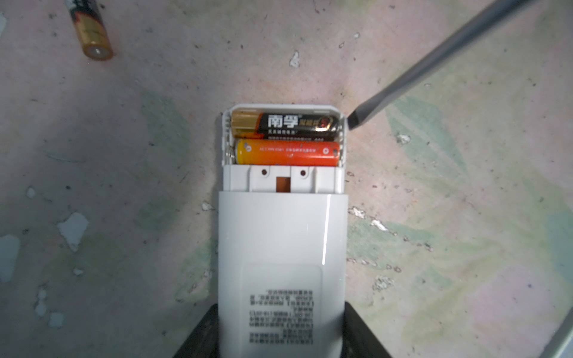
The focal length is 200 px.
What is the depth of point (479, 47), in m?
0.098
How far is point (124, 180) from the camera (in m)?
0.095
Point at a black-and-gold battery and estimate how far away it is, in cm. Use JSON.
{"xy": [84, 11], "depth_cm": 8.4}
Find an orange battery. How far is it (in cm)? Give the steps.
Pixel: (257, 152)
Edges: (235, 151), (339, 154)
Size in the image = sqrt((339 - 235)^2 + (154 - 151)^2) = 104 px
Physical size ≈ 4.3 cm
Depth = focal length * physical size / size in the image = 200 * 4.3 / 104 = 8.3 cm
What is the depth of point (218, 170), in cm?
9.6
